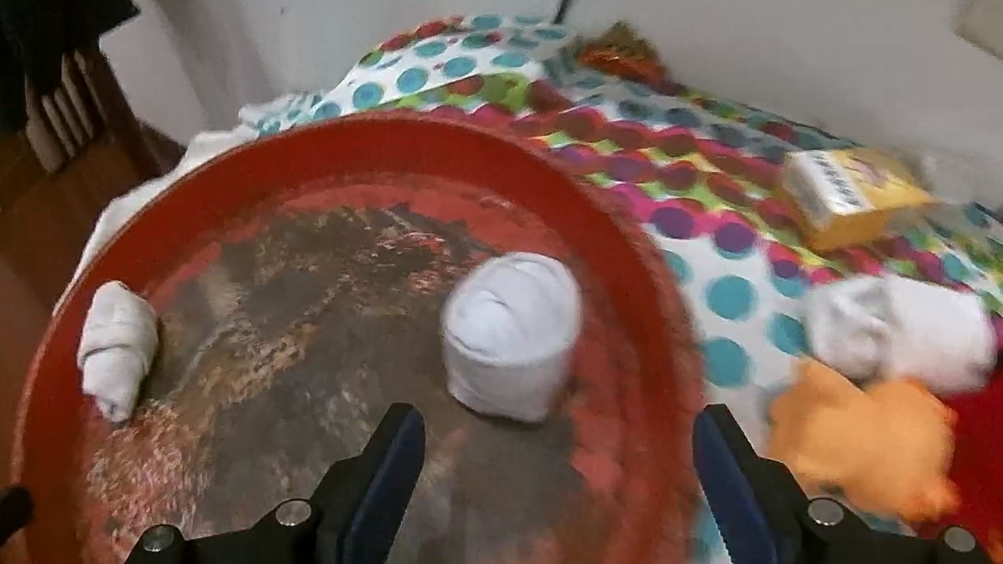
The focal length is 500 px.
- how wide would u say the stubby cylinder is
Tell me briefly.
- Probably around 5 centimetres.
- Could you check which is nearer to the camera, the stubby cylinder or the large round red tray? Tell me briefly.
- The stubby cylinder is nearer.
